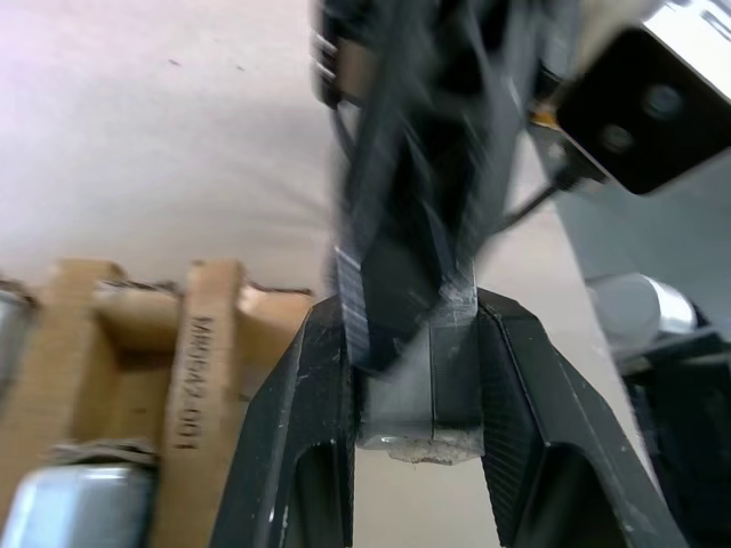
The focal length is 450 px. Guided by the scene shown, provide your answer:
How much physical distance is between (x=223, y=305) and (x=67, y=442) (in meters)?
0.058

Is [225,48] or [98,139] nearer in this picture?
[98,139]

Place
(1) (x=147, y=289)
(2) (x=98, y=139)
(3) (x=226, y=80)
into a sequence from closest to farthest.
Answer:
(1) (x=147, y=289)
(2) (x=98, y=139)
(3) (x=226, y=80)

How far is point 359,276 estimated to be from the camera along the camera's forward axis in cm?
7.1

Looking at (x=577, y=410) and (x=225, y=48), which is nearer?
(x=577, y=410)

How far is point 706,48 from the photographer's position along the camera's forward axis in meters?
0.105

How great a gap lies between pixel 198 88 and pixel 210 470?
0.217 meters

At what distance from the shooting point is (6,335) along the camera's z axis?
0.128 m

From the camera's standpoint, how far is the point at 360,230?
0.234ft

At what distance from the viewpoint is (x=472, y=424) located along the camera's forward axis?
3.14 inches

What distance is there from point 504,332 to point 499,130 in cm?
3.2

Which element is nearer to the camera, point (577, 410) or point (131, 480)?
point (577, 410)

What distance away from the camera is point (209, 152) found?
23.4 cm

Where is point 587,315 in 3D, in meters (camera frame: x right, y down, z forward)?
(0.112, 0.020, 0.227)

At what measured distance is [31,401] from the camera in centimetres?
12.6

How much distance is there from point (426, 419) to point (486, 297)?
2.6cm

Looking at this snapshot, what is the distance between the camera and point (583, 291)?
0.235 metres

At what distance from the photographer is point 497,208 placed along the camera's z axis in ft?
0.244

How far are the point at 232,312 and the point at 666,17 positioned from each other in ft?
0.479

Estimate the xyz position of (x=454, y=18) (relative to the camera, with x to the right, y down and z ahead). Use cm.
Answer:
(1.3, -3.7, 6.4)

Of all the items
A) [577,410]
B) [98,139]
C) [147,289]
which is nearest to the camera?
[577,410]

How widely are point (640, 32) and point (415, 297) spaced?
94mm

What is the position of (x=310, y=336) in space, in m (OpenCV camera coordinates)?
(-0.009, 0.010, 0.073)
